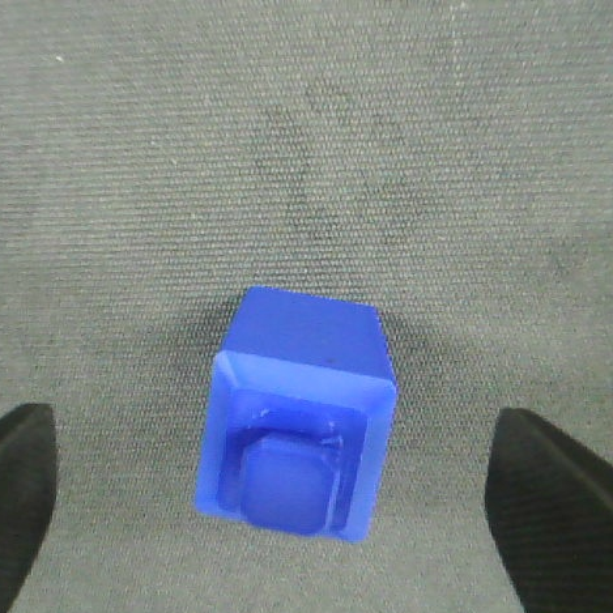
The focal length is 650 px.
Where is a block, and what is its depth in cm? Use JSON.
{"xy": [301, 404], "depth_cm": 15.2}
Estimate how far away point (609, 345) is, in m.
0.218
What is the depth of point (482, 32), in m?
0.201
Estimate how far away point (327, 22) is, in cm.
20.6
